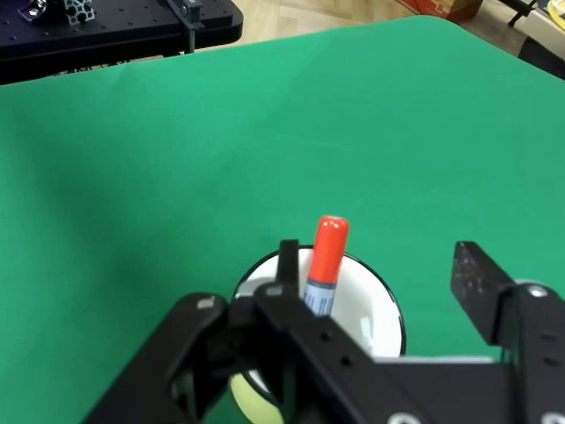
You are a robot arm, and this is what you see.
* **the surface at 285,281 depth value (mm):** 128
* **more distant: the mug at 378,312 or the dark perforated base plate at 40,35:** dark perforated base plate
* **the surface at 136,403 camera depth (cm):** 8.3
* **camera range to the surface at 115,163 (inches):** 14.8
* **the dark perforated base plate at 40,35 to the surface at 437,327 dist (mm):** 480
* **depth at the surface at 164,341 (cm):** 10.0
